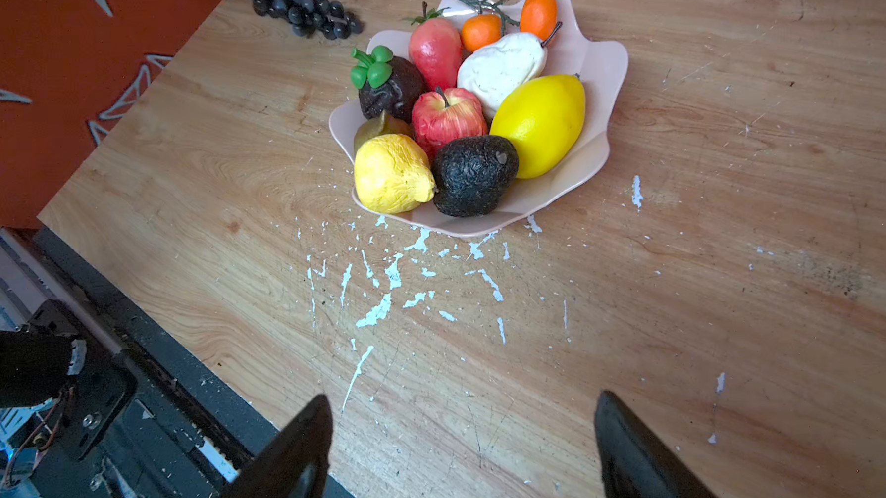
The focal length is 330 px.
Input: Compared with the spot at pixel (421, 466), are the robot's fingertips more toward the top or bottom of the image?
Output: Top.
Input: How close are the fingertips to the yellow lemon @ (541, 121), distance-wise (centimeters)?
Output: About 20.3 cm.
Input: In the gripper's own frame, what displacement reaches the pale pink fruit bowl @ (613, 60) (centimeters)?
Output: Right by 12.3 cm, up by 7.3 cm, forward by 22.7 cm.
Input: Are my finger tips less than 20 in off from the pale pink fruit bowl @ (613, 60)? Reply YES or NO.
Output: YES.
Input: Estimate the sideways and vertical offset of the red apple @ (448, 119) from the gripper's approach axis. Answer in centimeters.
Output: Left by 0.9 cm, up by 3.3 cm.
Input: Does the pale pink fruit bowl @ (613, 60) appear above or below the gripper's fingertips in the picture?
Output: Above.
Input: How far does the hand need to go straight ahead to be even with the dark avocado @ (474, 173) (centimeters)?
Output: About 15.0 cm.
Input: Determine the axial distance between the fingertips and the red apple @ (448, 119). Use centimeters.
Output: About 21.2 cm.
